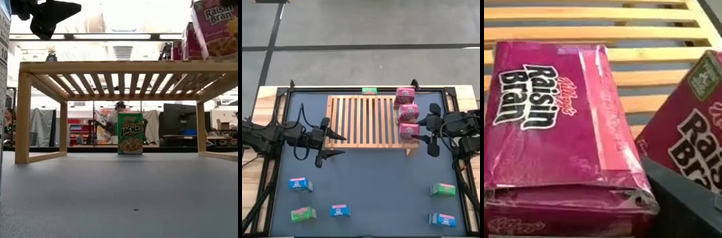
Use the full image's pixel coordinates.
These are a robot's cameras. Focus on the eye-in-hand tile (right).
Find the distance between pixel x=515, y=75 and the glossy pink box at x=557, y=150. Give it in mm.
31 mm
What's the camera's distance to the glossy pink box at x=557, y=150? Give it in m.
0.089 m
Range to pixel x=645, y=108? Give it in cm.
28.8 cm
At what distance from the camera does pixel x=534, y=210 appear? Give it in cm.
8.0 cm
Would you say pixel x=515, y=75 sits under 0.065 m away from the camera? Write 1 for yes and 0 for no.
0
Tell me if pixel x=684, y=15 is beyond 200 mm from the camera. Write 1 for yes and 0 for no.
1
